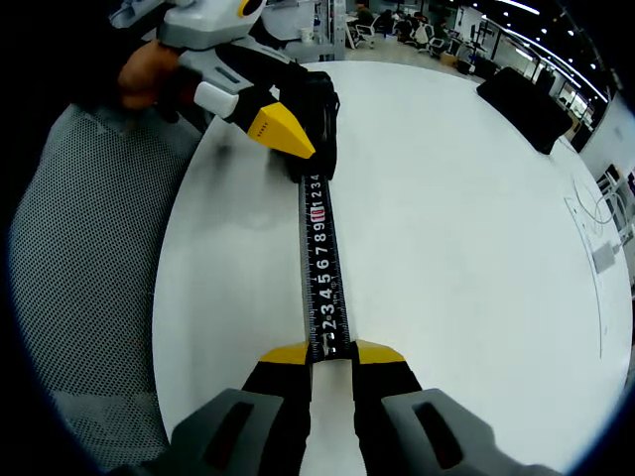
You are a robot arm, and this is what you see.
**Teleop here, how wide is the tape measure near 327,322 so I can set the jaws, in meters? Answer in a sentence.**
Width-wise, the tape measure near 327,322 comes in at 0.023 meters.

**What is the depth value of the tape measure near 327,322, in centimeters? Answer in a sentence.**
The distance from the camera to the tape measure near 327,322 is 11.9 centimeters.

